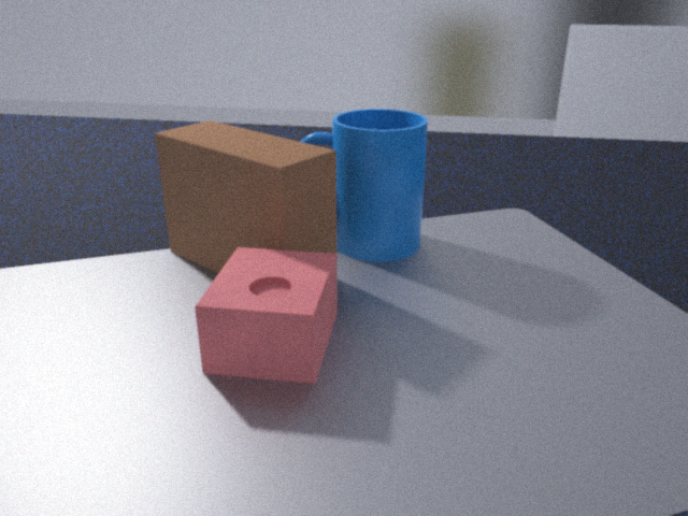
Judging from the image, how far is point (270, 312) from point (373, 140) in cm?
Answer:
17.7
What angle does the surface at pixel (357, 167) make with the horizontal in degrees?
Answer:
90
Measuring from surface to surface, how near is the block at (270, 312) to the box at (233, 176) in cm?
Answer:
0.5
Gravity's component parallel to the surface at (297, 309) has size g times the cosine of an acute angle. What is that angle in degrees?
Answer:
88
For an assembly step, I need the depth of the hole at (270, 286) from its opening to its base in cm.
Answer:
0.5
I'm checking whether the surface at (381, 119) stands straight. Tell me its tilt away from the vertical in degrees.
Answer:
0
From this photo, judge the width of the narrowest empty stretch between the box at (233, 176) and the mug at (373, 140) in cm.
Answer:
3.6
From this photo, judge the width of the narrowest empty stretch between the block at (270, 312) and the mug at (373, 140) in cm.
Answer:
8.5
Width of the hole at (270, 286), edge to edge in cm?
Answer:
2.5
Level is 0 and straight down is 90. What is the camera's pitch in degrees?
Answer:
26
